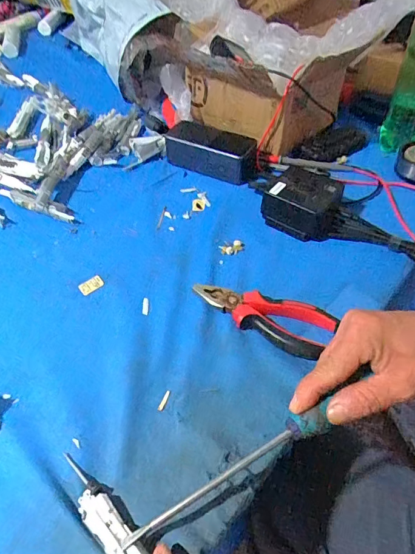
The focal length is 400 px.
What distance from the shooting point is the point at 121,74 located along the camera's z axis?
653 mm

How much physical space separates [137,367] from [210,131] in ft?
1.18

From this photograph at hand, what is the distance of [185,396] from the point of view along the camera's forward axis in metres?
0.37

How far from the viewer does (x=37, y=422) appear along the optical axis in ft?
1.16

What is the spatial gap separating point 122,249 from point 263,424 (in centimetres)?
26.9

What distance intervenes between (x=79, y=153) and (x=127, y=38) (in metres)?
0.20

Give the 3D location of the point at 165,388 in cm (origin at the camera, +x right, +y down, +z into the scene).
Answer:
(-3.8, 10.3, 37.3)

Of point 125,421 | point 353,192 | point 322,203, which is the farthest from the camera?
point 353,192

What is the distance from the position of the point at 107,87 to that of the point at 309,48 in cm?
40.7

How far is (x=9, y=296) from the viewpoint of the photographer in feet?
1.50

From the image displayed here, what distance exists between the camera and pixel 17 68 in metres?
0.94

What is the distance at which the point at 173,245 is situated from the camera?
1.639 ft

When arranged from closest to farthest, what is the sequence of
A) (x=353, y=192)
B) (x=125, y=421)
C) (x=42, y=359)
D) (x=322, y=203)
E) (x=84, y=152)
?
(x=125, y=421), (x=42, y=359), (x=322, y=203), (x=353, y=192), (x=84, y=152)

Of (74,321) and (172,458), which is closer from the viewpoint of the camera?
(172,458)

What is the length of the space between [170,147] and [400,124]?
0.34 m

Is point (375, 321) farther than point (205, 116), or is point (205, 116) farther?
point (205, 116)

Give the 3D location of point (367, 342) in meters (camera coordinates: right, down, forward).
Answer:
(0.114, 0.047, 0.288)

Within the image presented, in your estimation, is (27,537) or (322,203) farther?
(322,203)

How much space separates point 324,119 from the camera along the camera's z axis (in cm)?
57.8

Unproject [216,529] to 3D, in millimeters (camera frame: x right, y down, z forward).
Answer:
(6, 184, 296)

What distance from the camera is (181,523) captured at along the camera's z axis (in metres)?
0.29

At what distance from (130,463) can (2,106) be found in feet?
2.29

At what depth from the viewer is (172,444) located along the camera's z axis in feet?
1.11
